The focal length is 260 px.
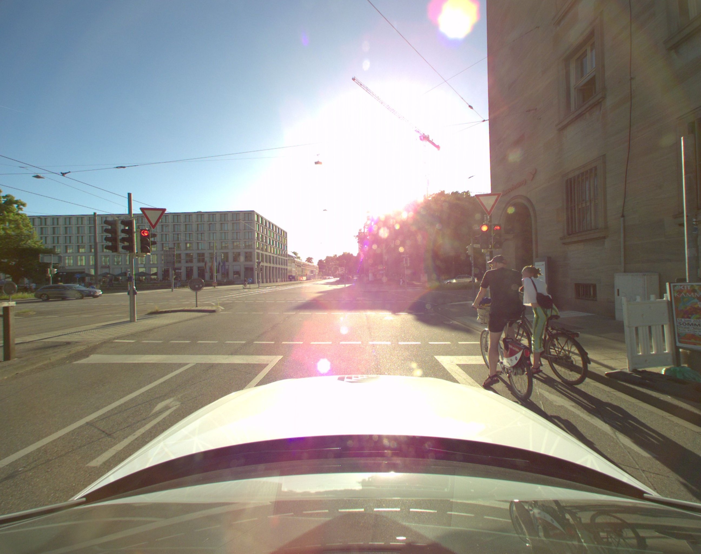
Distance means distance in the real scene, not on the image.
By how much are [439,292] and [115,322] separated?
20.2m

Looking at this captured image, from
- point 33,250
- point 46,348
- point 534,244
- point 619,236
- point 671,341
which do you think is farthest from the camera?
point 33,250

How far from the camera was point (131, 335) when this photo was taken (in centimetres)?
707

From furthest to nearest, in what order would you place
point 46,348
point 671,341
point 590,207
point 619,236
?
point 590,207 > point 619,236 > point 46,348 > point 671,341

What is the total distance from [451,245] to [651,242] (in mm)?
37745

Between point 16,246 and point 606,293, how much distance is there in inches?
2395

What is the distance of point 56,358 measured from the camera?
5075 mm

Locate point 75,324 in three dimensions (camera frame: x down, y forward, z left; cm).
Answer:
(175, 943, 1005)

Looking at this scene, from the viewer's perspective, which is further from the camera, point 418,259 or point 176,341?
point 418,259

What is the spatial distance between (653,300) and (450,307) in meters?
8.71

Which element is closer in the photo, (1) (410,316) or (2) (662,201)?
(2) (662,201)

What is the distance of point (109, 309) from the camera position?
1427cm

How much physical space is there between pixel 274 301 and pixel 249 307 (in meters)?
3.31

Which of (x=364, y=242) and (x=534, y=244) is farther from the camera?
(x=364, y=242)

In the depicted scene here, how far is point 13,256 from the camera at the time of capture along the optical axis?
3755cm

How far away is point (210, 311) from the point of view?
11.5 metres

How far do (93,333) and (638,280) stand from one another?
14.4 meters

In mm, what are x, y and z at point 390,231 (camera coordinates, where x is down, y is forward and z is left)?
(-7955, 47608, -6469)

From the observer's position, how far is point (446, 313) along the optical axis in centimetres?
1100

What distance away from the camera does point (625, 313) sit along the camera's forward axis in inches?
144

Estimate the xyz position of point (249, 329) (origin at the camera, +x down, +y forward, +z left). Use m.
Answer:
(1.61, 7.98, 3.22)

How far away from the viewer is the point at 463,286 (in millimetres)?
24518

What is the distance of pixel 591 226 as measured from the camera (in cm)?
832
